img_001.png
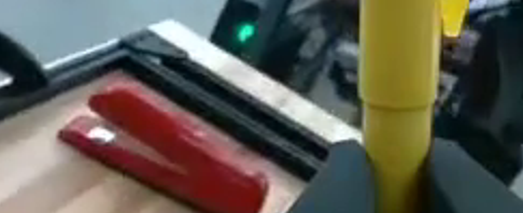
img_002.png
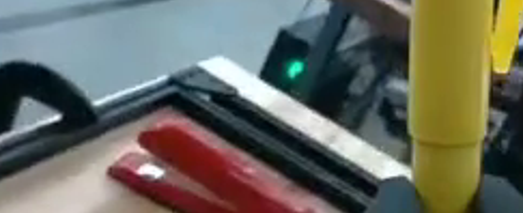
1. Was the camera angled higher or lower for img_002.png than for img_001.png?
Higher
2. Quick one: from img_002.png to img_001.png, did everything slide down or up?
Up
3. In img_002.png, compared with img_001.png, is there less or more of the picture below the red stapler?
Less
